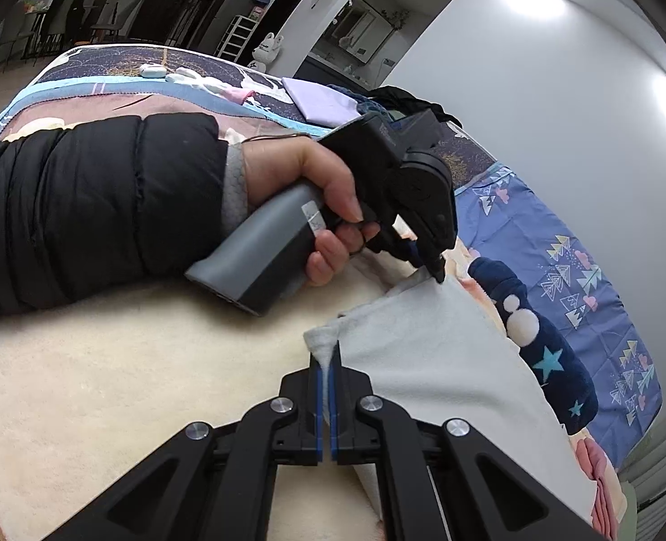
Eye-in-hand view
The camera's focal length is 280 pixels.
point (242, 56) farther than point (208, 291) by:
105 inches
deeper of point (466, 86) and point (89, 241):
Point (466, 86)
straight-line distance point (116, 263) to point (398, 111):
59 inches
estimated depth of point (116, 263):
4 inches
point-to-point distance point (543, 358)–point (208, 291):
18 inches
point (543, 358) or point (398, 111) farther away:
Point (398, 111)
